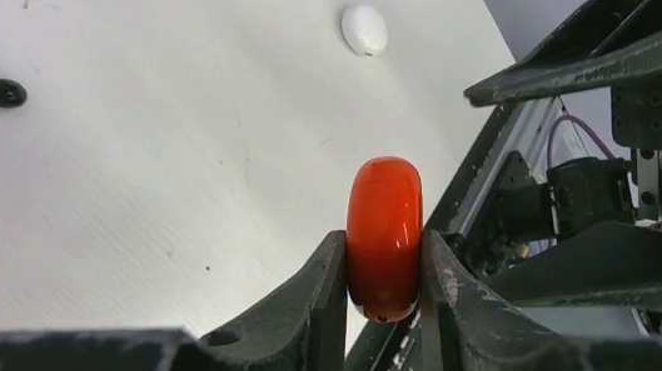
<question>Planning a pinch grasp: is the red disc at (384, 216) narrower than the 7.7 millimetres finger gap? Reply YES or NO.</question>
<answer>NO.</answer>
<question>how big is the red disc at (384, 216) lengthwise</question>
<answer>About 45 millimetres.</answer>
